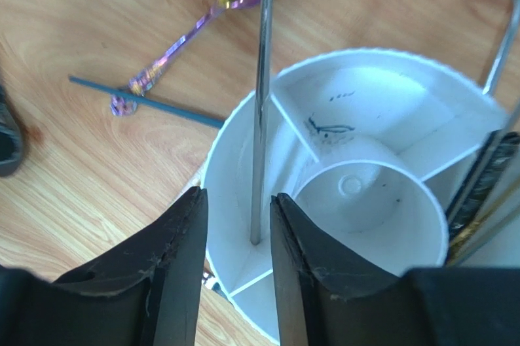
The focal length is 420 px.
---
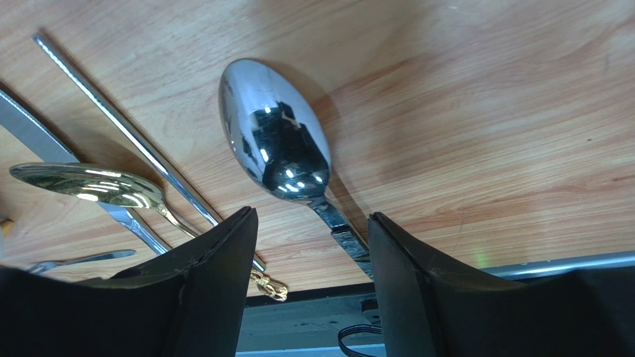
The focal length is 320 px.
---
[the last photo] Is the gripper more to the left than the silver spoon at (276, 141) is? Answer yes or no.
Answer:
no
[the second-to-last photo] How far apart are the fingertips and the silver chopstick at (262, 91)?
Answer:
Looks like 6.3cm.
